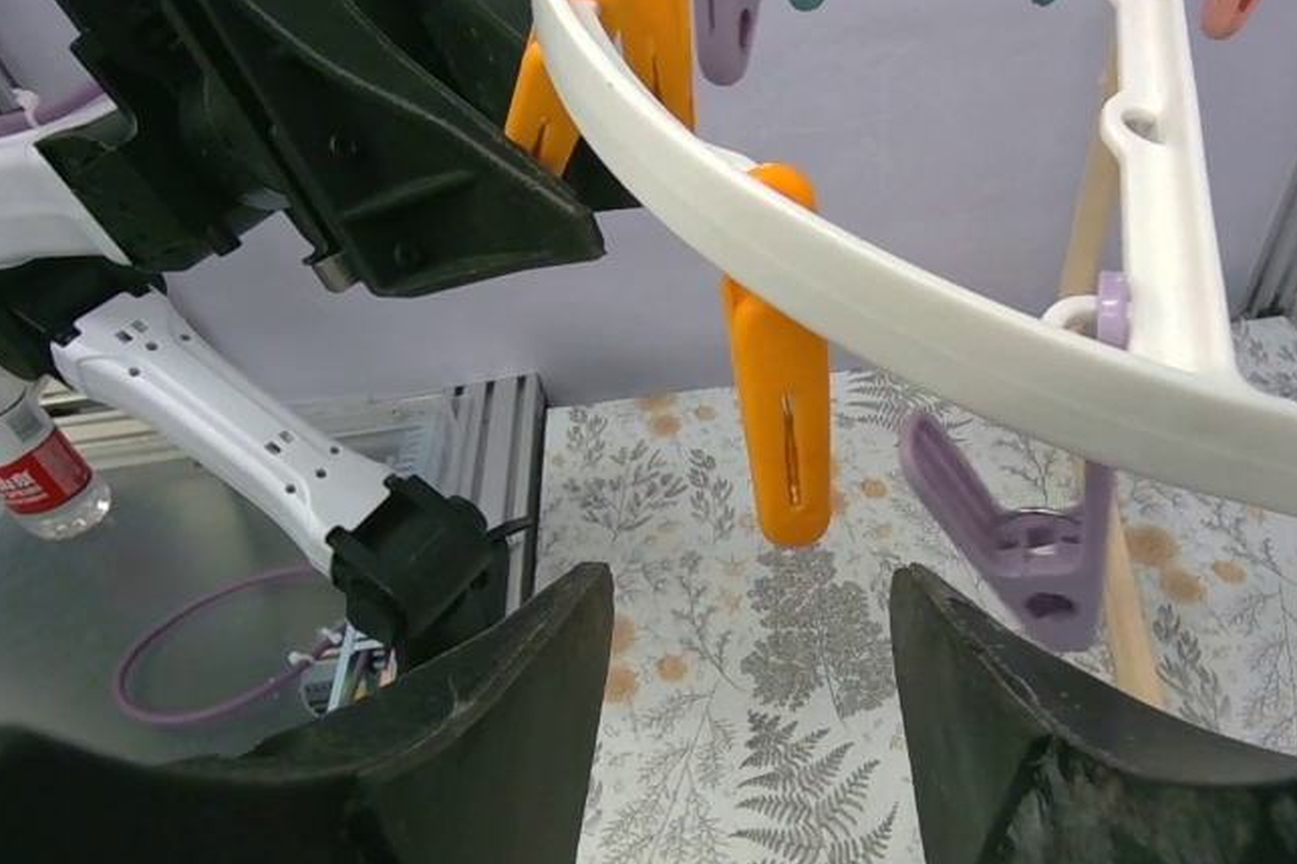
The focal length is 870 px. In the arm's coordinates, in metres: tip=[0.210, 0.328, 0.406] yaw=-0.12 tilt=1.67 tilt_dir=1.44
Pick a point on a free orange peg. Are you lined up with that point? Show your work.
Free orange peg: pixel (786, 383)
Going straight down, the gripper lands: below the image
Offset right in the image ≈ 0.008 m
Offset up in the image ≈ 0.017 m
Image right, in the arm's axes = (cos(yaw), sin(yaw)) = (cos(-0.12), sin(-0.12)) = (0.993, -0.120)
Image up, in the arm's axes = (-sin(yaw), cos(yaw)) = (0.120, 0.993)
Move = offset right × image right + offset up × image up = 0.008 × (0.993, -0.120) + 0.017 × (0.120, 0.993) = (0.010, 0.016) m
New position = tip + move = (0.210, 0.328) + (0.010, 0.016) = (0.220, 0.344) m
Distance to move = √(0.010² + 0.016²) = 0.019 m
Lined up (within 0.02 m)? 0.019 < 0.02, so yes
